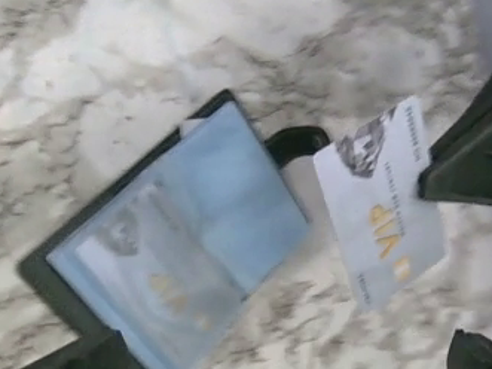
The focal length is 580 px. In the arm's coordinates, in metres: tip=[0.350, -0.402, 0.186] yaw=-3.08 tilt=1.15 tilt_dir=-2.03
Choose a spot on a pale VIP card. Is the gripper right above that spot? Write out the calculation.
Pale VIP card: at (390, 234)
Where the gripper would land: (18, 323)
Offset right in the picture ≈ 0.105 m
Offset up in the picture ≈ 0.040 m
Picture right, in the arm's axes = (cos(yaw), sin(yaw)) = (cos(-3.08), sin(-3.08)) = (-0.998, -0.062)
Picture up, in the arm's axes = (-sin(yaw), cos(yaw)) = (0.062, -0.998)
Move = offset right × picture right + offset up × picture up = 0.105 × (-0.998, -0.062) + 0.040 × (0.062, -0.998) = (-0.102, -0.046) m
Target = tip + move = (0.350, -0.402) + (-0.102, -0.046) = (0.248, -0.448) m
Distance to move = √((-0.102)² + (-0.046)²) = 0.112 m
Lined up (within 0.02 m)? 0.112 ≥ 0.02, so no
